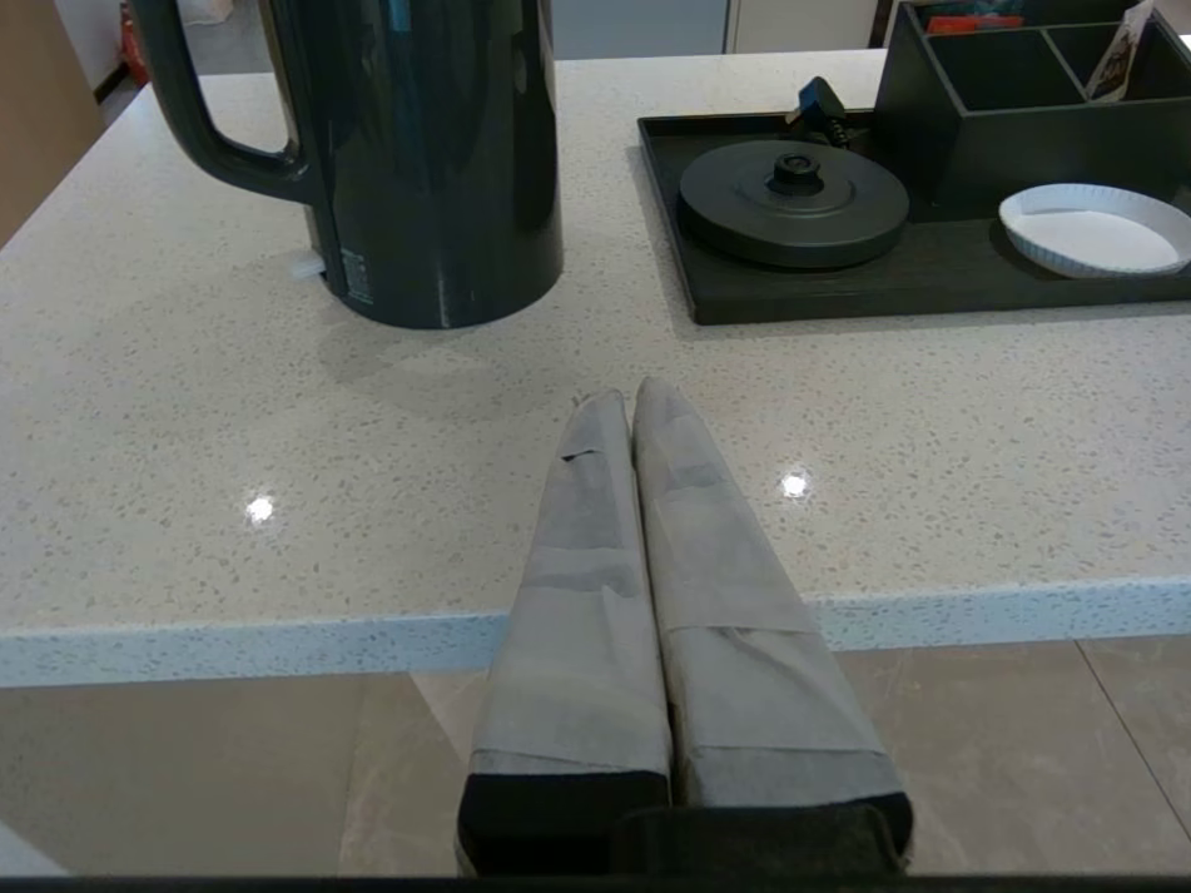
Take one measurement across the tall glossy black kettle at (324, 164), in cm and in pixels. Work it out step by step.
Real size ~ 16.7 cm
Opposite edges: (197, 164), (556, 164)
Apparent size = 556 - 197 = 359 px
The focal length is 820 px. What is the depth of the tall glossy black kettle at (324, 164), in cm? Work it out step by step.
Depth = focal length * real size / apparent size = 820 * 16.7 / 359 = 38.1 cm
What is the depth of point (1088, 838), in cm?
105.9
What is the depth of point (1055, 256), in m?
0.45
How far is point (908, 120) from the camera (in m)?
0.53
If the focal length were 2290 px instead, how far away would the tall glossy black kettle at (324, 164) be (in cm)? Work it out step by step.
Depth = focal length * real size / apparent size = 2290 * 16.7 / 359 = 106.5 cm
